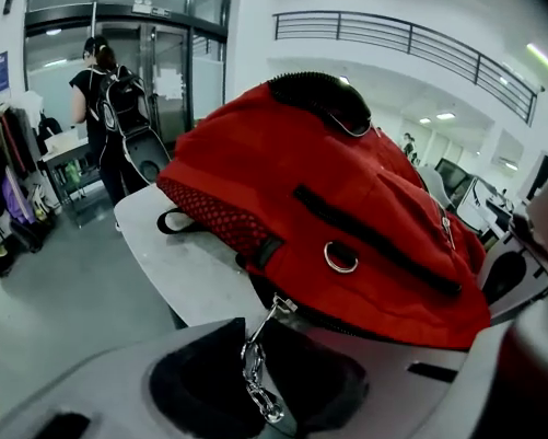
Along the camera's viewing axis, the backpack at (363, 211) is 12.0 cm out.
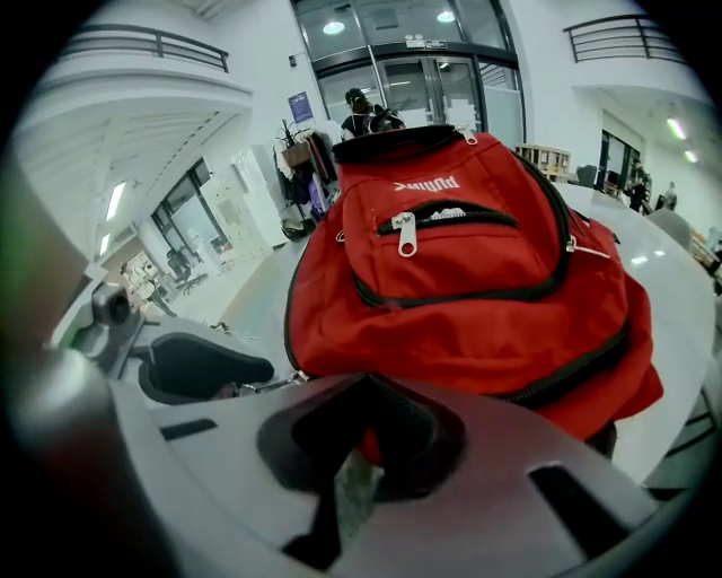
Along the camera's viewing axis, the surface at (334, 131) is 182.3 cm out.
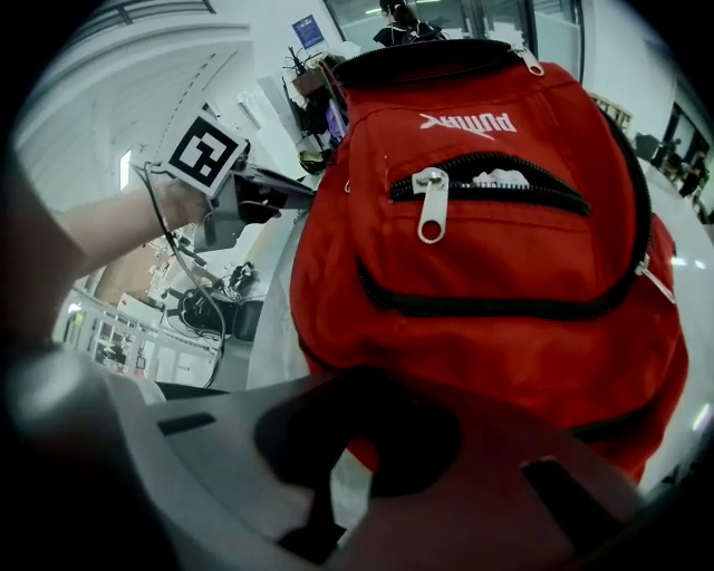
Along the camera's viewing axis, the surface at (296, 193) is 20.9 cm out.
